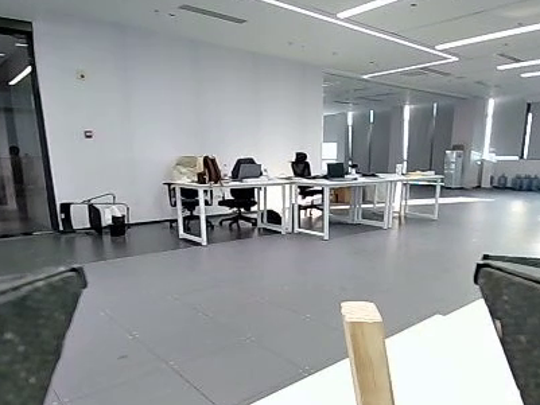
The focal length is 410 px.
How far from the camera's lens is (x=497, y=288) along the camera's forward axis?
3.08 inches

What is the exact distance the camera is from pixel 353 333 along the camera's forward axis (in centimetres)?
13.2

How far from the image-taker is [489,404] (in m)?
0.483

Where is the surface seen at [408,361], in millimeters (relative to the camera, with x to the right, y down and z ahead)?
(221, 252, 603)

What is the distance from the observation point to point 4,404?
0.213 feet

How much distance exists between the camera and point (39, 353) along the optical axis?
7.7 centimetres

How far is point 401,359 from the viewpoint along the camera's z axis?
1.998 ft

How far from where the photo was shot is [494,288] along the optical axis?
79 mm

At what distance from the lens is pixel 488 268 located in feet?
0.271

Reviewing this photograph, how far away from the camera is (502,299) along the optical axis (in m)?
0.076
